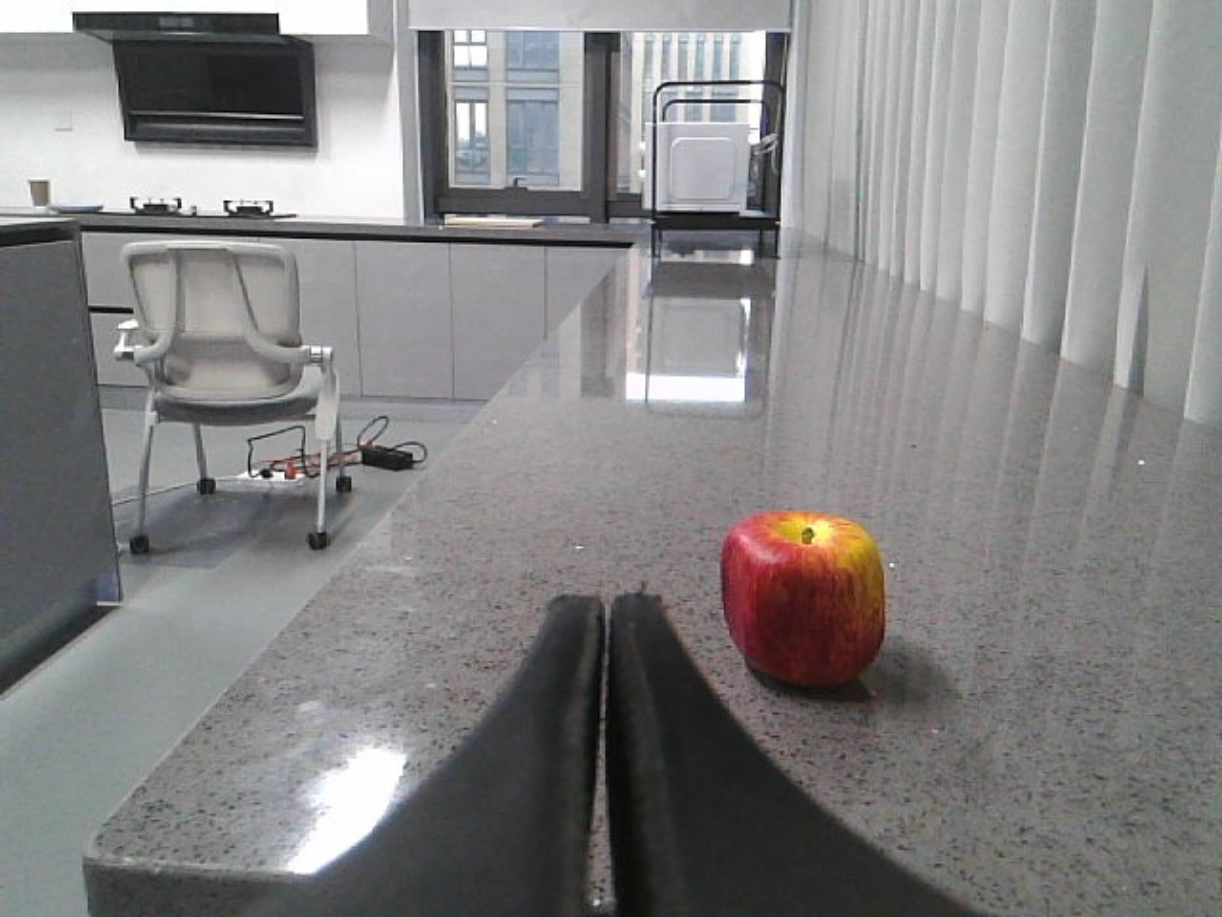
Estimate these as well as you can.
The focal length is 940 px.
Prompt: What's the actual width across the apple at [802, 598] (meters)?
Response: 0.066

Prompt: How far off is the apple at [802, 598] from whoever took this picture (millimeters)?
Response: 375

